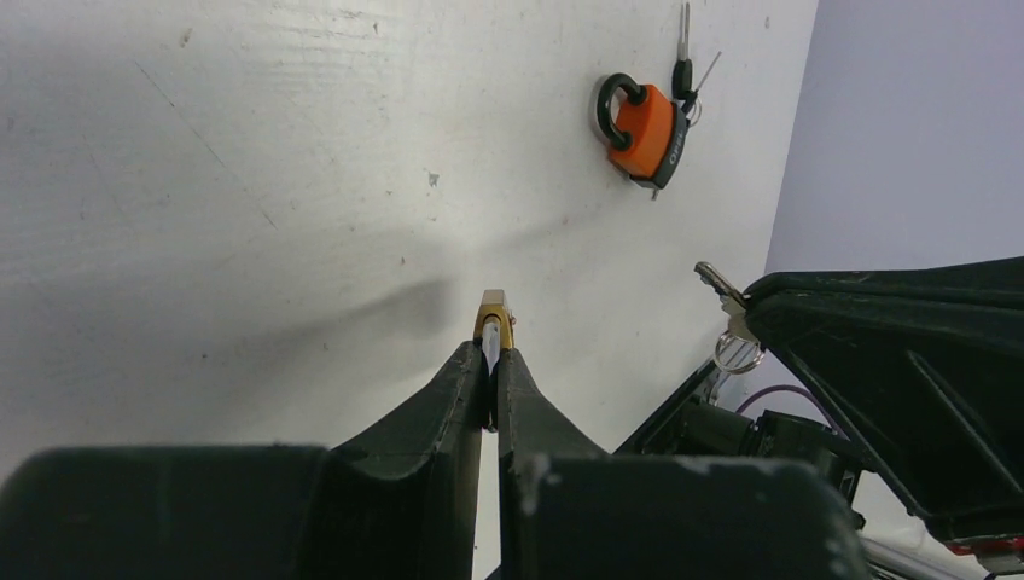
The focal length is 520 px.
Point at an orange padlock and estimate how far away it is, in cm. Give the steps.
Location: (645, 133)
Endpoints: (621, 169), (654, 87)
Span in pixels = √((654 − 621)² + (169 − 87)²) = 88 px
True span ≈ 4.4 cm
Depth = focal length × true span ÷ span in pixels = 520 × 4.4 ÷ 88 = 26.0 cm
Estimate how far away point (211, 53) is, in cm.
12.3
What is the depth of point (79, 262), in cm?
11.2
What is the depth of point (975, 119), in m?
0.55
